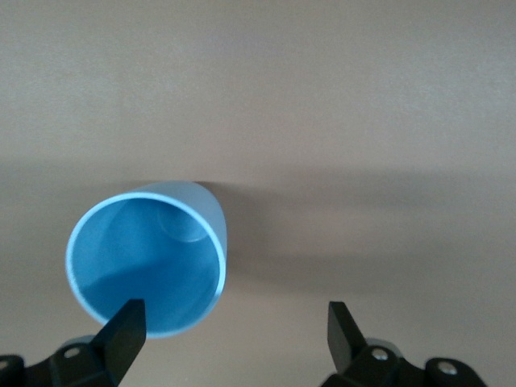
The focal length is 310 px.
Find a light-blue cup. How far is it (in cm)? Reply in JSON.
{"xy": [149, 243], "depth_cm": 23.6}
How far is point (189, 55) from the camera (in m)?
0.228
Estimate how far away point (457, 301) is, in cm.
27.8
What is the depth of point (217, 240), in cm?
15.5
